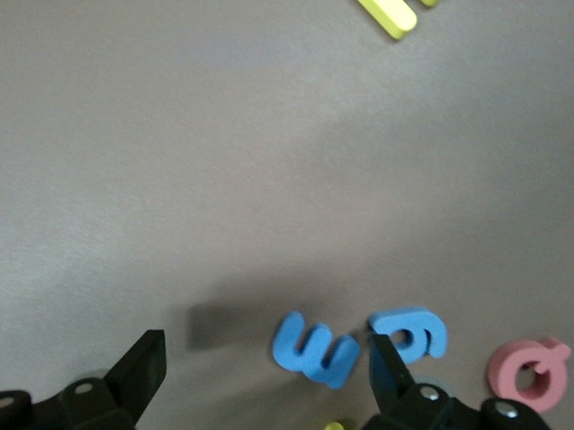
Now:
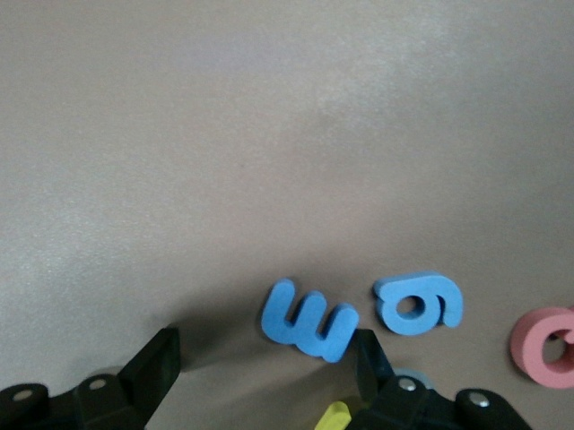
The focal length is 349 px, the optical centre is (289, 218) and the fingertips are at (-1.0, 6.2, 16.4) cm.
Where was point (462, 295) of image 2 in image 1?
[446, 329]
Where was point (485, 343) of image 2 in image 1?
[466, 372]
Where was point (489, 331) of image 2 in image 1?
[469, 361]
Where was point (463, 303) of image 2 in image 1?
[447, 336]
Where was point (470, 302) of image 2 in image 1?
[453, 335]
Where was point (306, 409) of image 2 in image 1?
out of view
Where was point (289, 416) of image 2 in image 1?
out of view
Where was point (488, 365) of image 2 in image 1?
[468, 392]
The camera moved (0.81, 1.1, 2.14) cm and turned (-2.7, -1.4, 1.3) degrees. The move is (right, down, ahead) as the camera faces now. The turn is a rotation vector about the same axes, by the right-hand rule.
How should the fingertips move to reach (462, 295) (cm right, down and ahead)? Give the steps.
In image 1: (446, 329)
Lens distortion: small
Corrected for the turn = (446, 329) rotated by (2.7, 1.4, -1.3) degrees = (456, 309)
Parallax in y = 309 - 295 = 14 px
Pixels from centre = 309 - 218 = 91 px
Depth = (focal length × move down - pixels from centre × move ahead) / parallax = (349 × 1.1 - 91 × 2.14) / 14 = (383.9 - 194.74) / 14 = 189.16 / 14 = 13.5 cm
Right of the camera = (x - centre x) × depth / focal length = (462 - 289) × 13.5 / 349 = 6.7 cm
Down from the camera = (y - centre y) × depth / focal length = (295 - 218) × 13.5 / 349 = 3.0 cm
From the fingertips = (right, down, depth) - fingertips = (6.7, 3.0, 13.5) - (-1.0, 6.2, 16.4) = (7.7, -3.2, -2.9) cm
Is that point where the fingertips would close? no
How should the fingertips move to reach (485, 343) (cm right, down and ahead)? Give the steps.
In image 1: (466, 372)
Lens distortion: small
Corrected for the turn = (466, 372) rotated by (2.7, 1.4, -1.3) degrees = (477, 350)
Parallax in x = 477 - 485 = -8 px, too small to triangulate
Depth ≈ 14.7 cm
Right of the camera = (x - centre x) × depth / focal length = (485 - 289) × 14.7 / 349 = 8.3 cm
Down from the camera = (y - centre y) × depth / focal length = (343 - 218) × 14.7 / 349 = 5.3 cm
From the fingertips = (right, down, depth) - fingertips = (8.3, 5.3, 14.7) - (-1.0, 6.2, 16.4) = (9.3, -0.9, -1.7) cm
Is that point where the fingertips would close? no
